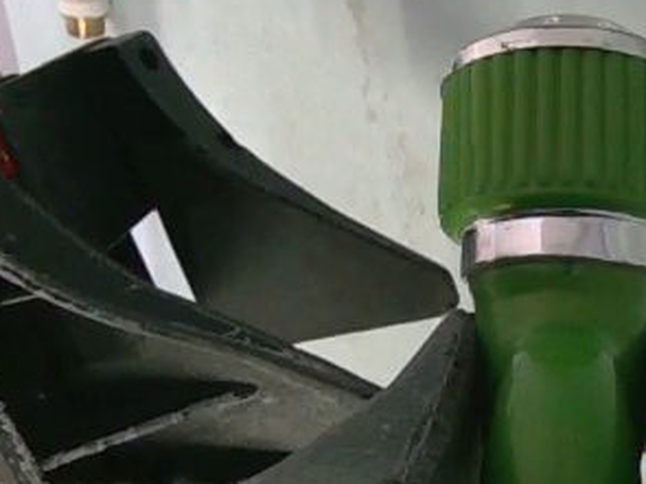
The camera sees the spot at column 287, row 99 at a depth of 0.426 m.
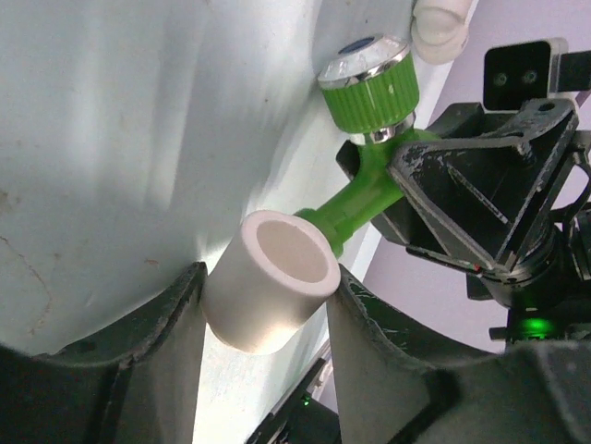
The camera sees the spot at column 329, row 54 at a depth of 0.178 m.
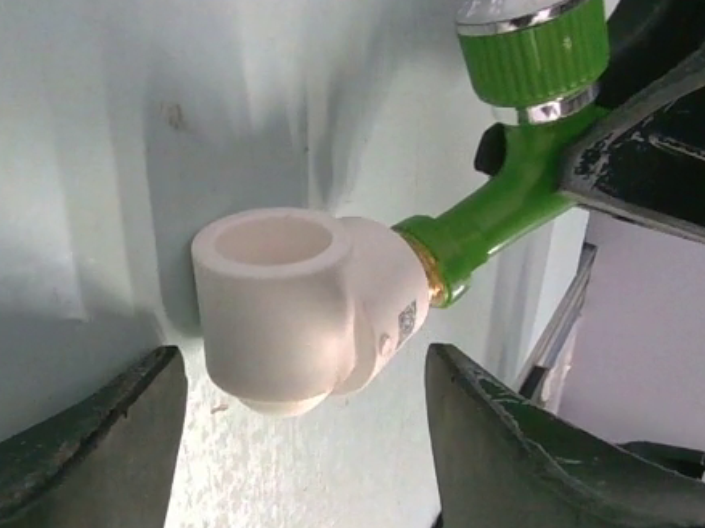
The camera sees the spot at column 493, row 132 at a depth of 0.214 m.
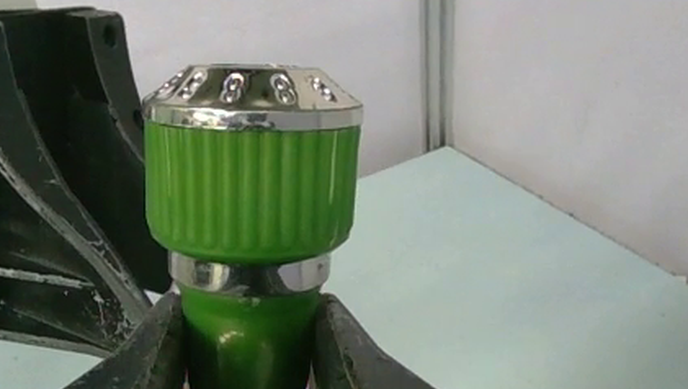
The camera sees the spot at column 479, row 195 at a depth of 0.884 m.
